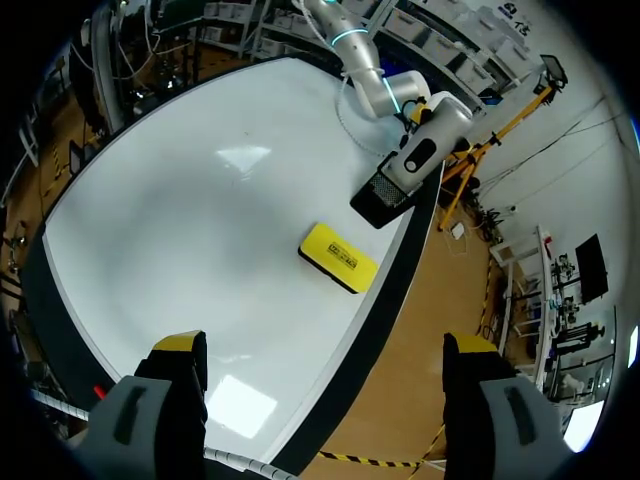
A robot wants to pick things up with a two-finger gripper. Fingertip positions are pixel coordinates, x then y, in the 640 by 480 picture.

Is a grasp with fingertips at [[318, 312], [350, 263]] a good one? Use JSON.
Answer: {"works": false, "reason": "finger_hits_object"}

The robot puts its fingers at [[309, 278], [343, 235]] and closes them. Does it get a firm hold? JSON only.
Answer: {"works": true}

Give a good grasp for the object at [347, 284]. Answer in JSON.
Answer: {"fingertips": [[312, 281], [347, 238]]}

